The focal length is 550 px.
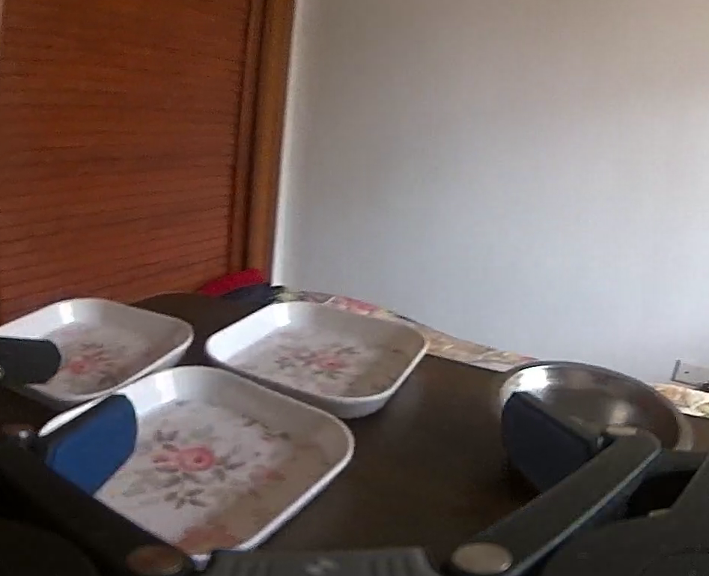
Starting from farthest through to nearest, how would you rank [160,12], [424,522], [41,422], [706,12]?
[706,12] > [160,12] > [41,422] > [424,522]

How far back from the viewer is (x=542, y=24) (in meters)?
1.698

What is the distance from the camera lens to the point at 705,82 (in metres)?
1.481

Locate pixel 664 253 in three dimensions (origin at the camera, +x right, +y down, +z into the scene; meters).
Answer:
(1.066, -0.109, 1.682)

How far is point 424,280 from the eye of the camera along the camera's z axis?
2.128m

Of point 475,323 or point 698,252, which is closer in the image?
point 698,252

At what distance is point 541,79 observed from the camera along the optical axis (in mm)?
1753

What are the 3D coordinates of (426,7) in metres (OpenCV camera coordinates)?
(0.279, -1.047, 1.871)

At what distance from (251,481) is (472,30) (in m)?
1.920

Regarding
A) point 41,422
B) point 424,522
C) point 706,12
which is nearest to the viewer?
point 424,522

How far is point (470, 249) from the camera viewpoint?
201.4cm

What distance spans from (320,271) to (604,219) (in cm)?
117.5

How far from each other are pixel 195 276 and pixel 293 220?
1.163 m

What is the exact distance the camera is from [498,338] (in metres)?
2.030

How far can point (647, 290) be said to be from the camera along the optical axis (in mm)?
1736

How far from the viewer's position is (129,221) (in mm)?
999

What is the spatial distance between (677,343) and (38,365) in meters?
1.990

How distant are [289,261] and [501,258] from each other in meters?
0.932

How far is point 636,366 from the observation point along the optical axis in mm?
1800

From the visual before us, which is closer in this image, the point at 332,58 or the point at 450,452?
the point at 450,452

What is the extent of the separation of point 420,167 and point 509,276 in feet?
1.712

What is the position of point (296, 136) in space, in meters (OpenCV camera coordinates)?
(-0.239, -0.634, 2.253)

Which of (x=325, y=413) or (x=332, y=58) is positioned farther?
(x=332, y=58)
